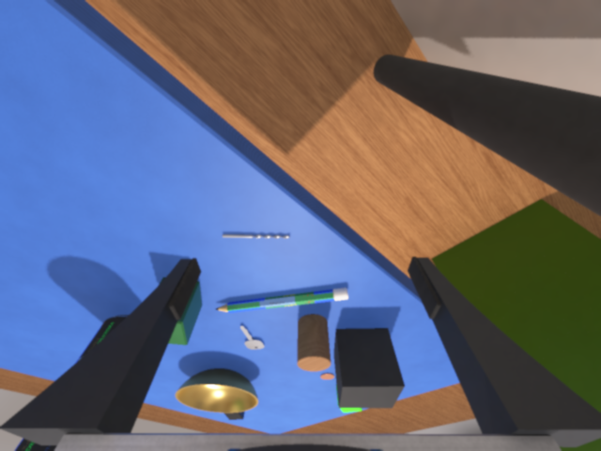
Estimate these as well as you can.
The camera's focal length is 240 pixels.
The approach-axis offset between the TCP and the surface at 131,264 is 7cm.
The approach-axis offset between the TCP and the bowl at 217,394 is 6cm.
The approach-axis offset between the TCP and the surface at 294,303 is 6cm.
The approach-axis offset between the TCP and the coin at 327,376 is 7cm.
The approach-axis offset between the TCP and the drill bit at 253,236 is 6cm.
The approach-axis offset between the TCP and the cylinder at 313,343 is 4cm.
To be in line with the cylinder at 313,343, the fingertips should slide 1cm right.
The left/right gap between the gripper fingers and the block at 366,368 measures 7cm right.
